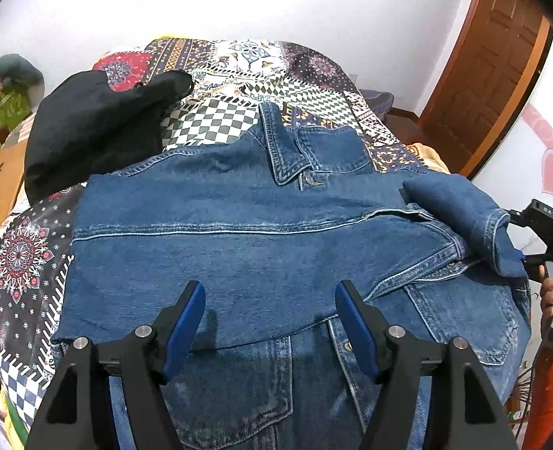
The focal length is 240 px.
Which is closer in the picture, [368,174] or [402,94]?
[368,174]

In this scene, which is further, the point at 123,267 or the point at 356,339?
the point at 123,267

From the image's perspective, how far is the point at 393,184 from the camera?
0.29 m

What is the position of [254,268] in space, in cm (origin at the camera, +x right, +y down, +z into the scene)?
(-1.8, 3.6, 19.2)

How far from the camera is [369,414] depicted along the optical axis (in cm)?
9.9

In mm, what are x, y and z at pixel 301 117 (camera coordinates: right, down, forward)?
(43, -176, 357)

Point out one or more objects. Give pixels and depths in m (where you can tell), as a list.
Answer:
- black garment [98, 120]: 0.189 m
- patchwork bedspread [232, 67]: 0.452 m
- blue denim jacket [255, 246]: 0.206 m
- wooden door [499, 55]

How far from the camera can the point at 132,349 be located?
5.9cm

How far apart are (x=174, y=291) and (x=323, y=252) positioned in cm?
13.4

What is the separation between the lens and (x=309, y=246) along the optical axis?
0.22 m

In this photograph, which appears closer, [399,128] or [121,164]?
[121,164]

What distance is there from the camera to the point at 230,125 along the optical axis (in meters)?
0.30

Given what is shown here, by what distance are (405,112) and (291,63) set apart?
1.85 metres

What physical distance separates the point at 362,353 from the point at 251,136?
0.26 meters

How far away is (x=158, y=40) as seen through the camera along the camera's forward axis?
17.30 inches

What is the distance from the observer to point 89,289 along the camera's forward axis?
14.2 centimetres

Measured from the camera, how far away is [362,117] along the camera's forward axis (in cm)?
49.7

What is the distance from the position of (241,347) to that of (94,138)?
0.27m
